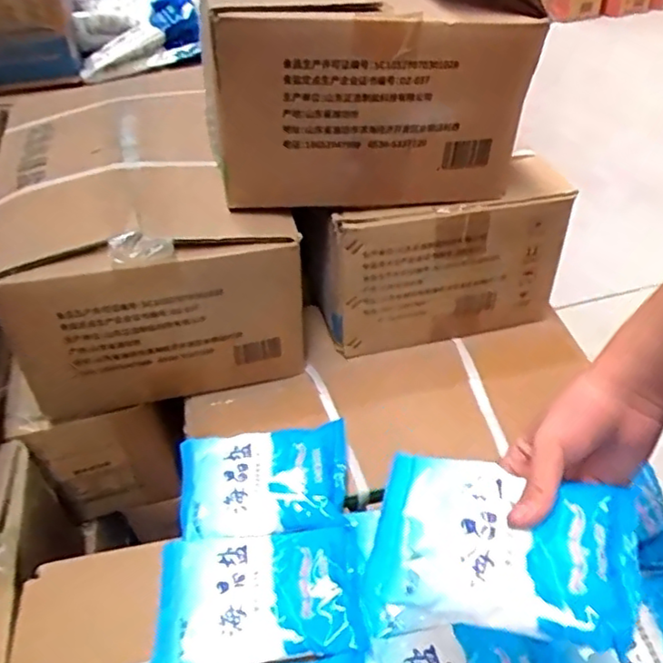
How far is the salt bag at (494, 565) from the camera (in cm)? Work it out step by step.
Opposite edges: (368, 558), (640, 576)
Physical span ≈ 17.8 cm
Span in pixels = √((640 - 368)² + (576 - 558)²) = 273 px
Focal length ≈ 650 px
Distance = focal length × physical span / span in pixels = 650 × 17.8 / 273 = 42.4 cm
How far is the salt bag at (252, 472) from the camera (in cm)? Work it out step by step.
Opposite edges: (181, 491), (347, 470)
Physical span ≈ 16.3 cm
Span in pixels = √((347 - 181)² + (491 - 470)²) = 167 px
Distance = focal length × physical span / span in pixels = 650 × 16.3 / 167 = 63.4 cm
